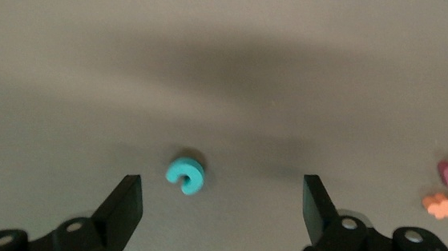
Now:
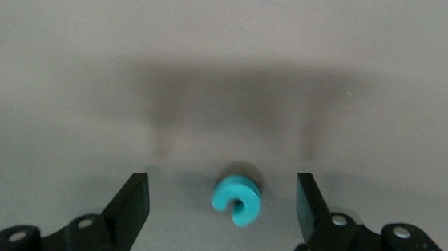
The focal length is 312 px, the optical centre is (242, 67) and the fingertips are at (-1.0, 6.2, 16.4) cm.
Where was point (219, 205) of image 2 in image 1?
[172, 178]
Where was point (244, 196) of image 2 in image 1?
[191, 173]
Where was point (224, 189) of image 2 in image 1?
[176, 167]
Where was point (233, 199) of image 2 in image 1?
[182, 174]
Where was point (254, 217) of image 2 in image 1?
[198, 188]
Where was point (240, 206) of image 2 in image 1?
[187, 180]
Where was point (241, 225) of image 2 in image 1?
[188, 193]
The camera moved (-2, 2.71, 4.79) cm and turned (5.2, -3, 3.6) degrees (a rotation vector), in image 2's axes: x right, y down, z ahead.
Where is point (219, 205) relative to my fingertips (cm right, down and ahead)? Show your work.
Match in image 1: (172, 178)
Lens distortion: small
With the camera's turn undone = (172, 178) rotated by (-5.2, 3, -3.6) degrees = (195, 214)
Disparity in x = 195 − 219 = -24 px
Pixels from centre = 195 − 242 = -47 px
Depth = (focal length × move right − pixels from centre × move ahead) ÷ disparity = (312 × (-2) − (-47) × 4.79) ÷ (-24) = (-624 − (-225.13)) ÷ (-24) = -398.87 ÷ (-24) = 16.6 cm
Right of the camera = (x − centre x) × depth ÷ focal length = (219 − 242) × 16.6 ÷ 312 = -1.2 cm
Down from the camera = (y − centre y) × depth ÷ focal length = (205 − 67) × 16.6 ÷ 312 = 7.3 cm
Offset = (right, down, depth) − fingertips = (-1.2, 7.3, 16.6) − (-1.0, 6.2, 16.4) = (-0.2, 1.1, 0.2) cm
If I closed now, would that point be between the fingertips? maybe
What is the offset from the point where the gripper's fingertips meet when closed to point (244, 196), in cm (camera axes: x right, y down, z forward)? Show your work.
Match in image 1: (191, 173)
Lens distortion: small
With the camera's turn undone = (191, 173) rotated by (-5.2, 3, -3.6) degrees = (214, 207)
Disparity in x = 214 − 244 = -30 px
Pixels from centre = 214 − 242 = -28 px
Depth = (focal length × move right − pixels from centre × move ahead) ÷ disparity = (312 × (-2) − (-28) × 4.79) ÷ (-30) = (-624 − (-134.12)) ÷ (-30) = -489.88 ÷ (-30) = 16.3 cm
Right of the camera = (x − centre x) × depth ÷ focal length = (244 − 242) × 16.3 ÷ 312 = 0.1 cm
Down from the camera = (y − centre y) × depth ÷ focal length = (196 − 67) × 16.3 ÷ 312 = 6.7 cm
Offset = (right, down, depth) − fingertips = (0.1, 6.7, 16.3) − (-1.0, 6.2, 16.4) = (1.1, 0.5, -0.1) cm
If I closed now, would that point be between the fingertips? yes
